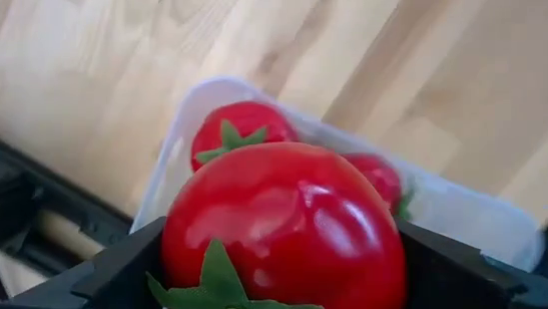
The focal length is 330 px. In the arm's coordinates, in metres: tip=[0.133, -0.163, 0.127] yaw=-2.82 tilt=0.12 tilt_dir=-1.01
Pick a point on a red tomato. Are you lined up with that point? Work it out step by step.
Red tomato: pixel (280, 199)
Spot straight below the gripper: (271, 232)
Error right in the image ~ 0.000 m
Error up in the image ~ 0.022 m
Image right, in the arm's axes = (cos(yaw), sin(yaw)) = (cos(-2.82), sin(-2.82)) = (-0.949, -0.316)
Image up, in the arm's axes = (-sin(yaw), cos(yaw)) = (0.316, -0.949)
Move = error right * image right + error up * image up = 0.000 * (-0.949, -0.316) + 0.022 * (0.316, -0.949) = (0.007, -0.021) m
Target = tip + move = (0.133, -0.163) + (0.007, -0.021) = (0.140, -0.184) m
Distance to move = sqrt(0.007**2 + (-0.021)**2) = 0.022 m
Lined up (within 0.02 m)? 0.022 >= 0.02, so no
